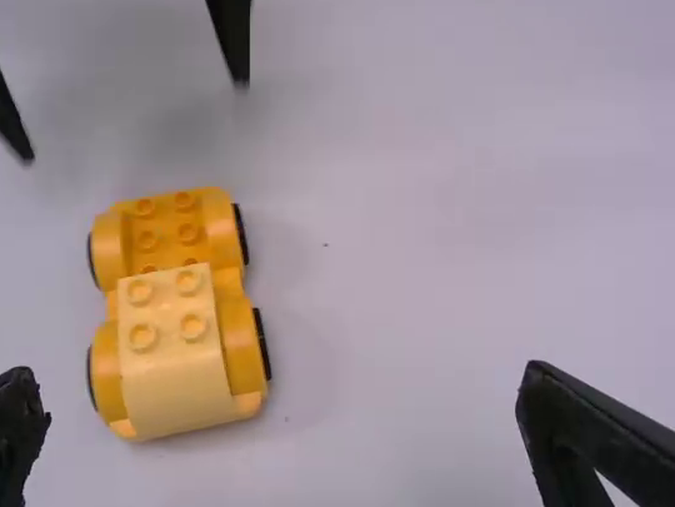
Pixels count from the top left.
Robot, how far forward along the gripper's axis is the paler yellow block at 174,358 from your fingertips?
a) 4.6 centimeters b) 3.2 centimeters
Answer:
a)
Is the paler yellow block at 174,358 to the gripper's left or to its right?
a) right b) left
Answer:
b)
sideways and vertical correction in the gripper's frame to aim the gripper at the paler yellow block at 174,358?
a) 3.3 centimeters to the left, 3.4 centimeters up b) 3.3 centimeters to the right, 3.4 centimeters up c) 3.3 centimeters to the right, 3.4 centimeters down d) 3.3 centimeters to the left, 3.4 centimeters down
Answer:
d)
